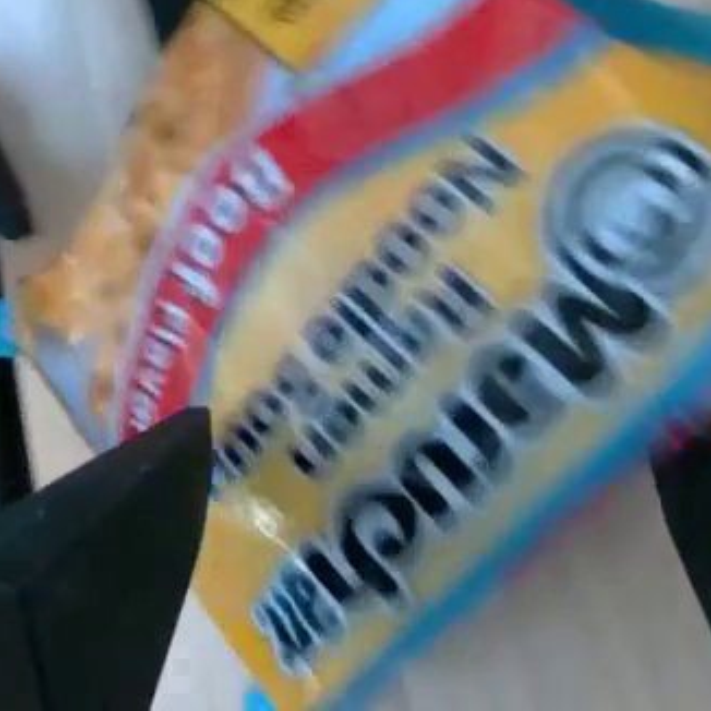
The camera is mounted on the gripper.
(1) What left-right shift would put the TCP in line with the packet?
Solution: Estimate: 6 mm to the right.
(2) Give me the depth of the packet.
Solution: The camera is 90 mm from the packet.
